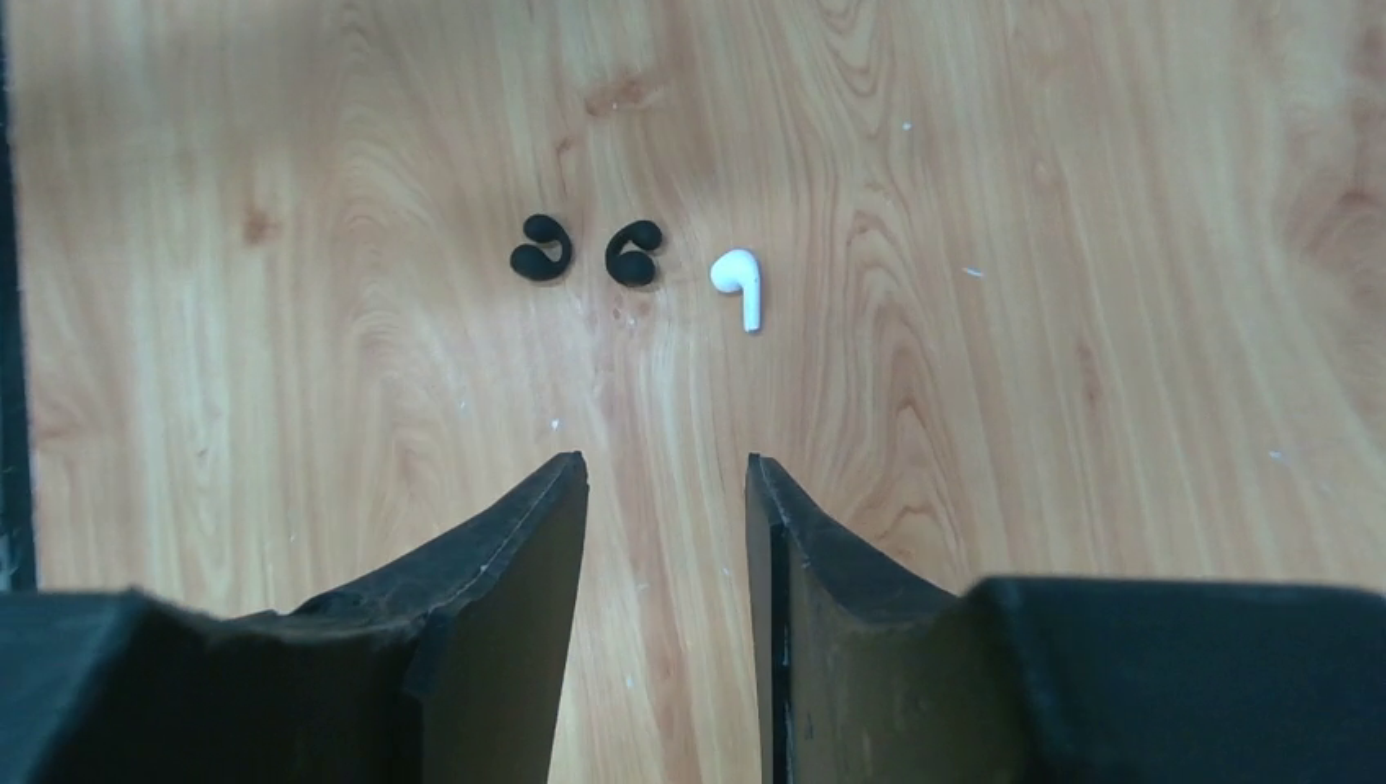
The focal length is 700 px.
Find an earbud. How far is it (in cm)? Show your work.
Position in the image: (532, 262)
Edge pixels: (531, 280), (556, 221)
Size in pixels = √((556 − 531)² + (280 − 221)²) = 64 px
Physical size ≈ 2.6 cm
Depth = focal length × physical size / size in pixels = 700 × 2.6 / 64 = 28.4 cm
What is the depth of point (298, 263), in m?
0.30
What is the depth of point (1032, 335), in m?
0.27
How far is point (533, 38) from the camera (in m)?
0.30
